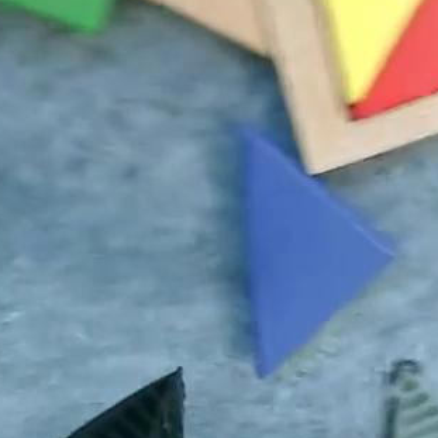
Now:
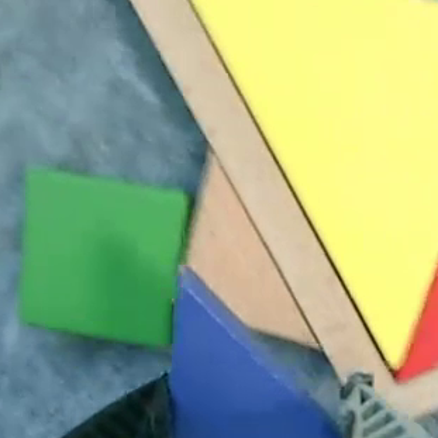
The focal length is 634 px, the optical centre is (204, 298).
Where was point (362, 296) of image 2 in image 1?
[343, 6]
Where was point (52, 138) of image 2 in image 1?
out of view
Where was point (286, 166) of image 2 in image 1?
out of view
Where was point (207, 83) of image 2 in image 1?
out of view
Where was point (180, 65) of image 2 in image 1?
out of view
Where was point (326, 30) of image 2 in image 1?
out of view
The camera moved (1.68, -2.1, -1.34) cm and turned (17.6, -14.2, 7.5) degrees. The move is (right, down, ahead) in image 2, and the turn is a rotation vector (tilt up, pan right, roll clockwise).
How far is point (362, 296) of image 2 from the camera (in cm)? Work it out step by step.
Match in image 1: (343, 6)
Lens distortion: small
With the camera's turn undone = (343, 6) rotated by (-17.6, 14.2, -7.5) degrees = (471, 181)
Disparity in y = 181 - 296 = -115 px
Pixels from centre = 181 - 298 = -117 px
Depth = (focal length * move down - pixels from centre * move ahead) / disparity = (634 * (-2.1) - (-117) * (-1.34)) / (-115) = (-1331.4 - 156.78) / (-115) = -1488.18 / (-115) = 12.9 cm
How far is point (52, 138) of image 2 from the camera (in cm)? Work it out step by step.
Match in image 1: out of view, so can't triangulate
Depth ≈ 14.4 cm
